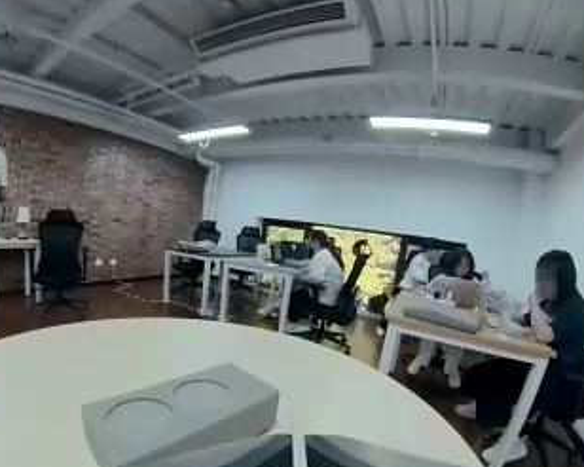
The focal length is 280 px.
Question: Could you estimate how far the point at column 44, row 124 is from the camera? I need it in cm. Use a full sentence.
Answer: The point at column 44, row 124 appears at a camera distance of 285.3 centimetres.

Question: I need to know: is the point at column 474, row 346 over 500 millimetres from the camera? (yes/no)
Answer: yes

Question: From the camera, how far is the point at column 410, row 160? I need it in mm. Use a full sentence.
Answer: The range from the camera to the point at column 410, row 160 is 3822 millimetres.

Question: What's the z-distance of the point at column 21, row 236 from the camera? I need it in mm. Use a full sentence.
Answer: Relative to the camera, the point at column 21, row 236 sits at a depth of 2695 millimetres.

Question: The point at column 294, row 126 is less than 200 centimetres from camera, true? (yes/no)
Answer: no

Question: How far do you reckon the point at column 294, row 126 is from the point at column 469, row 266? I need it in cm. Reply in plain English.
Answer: Straight-line distance, the point at column 294, row 126 to the point at column 469, row 266: 308.8 centimetres.

